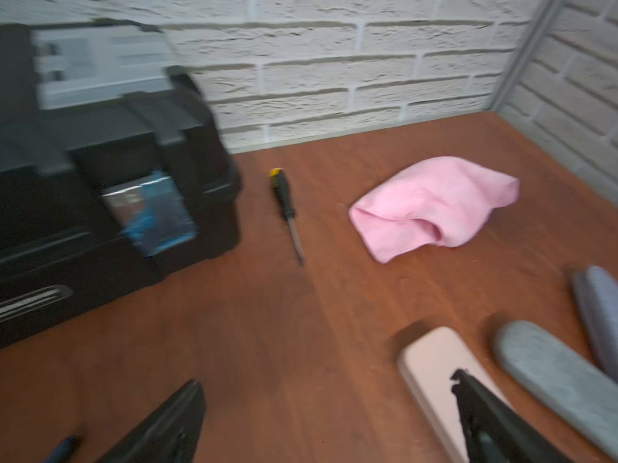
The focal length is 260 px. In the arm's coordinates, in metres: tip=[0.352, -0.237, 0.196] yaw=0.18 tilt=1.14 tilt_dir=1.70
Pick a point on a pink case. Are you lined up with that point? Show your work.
Pink case: pixel (428, 372)
Spot straight below the gripper: (312, 424)
Error right in the picture: about 0.111 m
Error up in the picture: about 0.039 m
Picture right, in the arm's axes = (cos(yaw), sin(yaw)) = (cos(0.18), sin(0.18)) = (0.984, 0.179)
Picture up, in the arm's axes = (-sin(yaw), cos(yaw)) = (-0.179, 0.984)
Move = error right * picture right + error up * picture up = 0.111 * (0.984, 0.179) + 0.039 * (-0.179, 0.984) = (0.102, 0.058) m
New position = tip + move = (0.352, -0.237) + (0.102, 0.058) = (0.454, -0.179) m
Distance to move = sqrt(0.102^2 + 0.058^2) = 0.117 m
Lined up (within 0.02 m)? 0.117 >= 0.02, so no
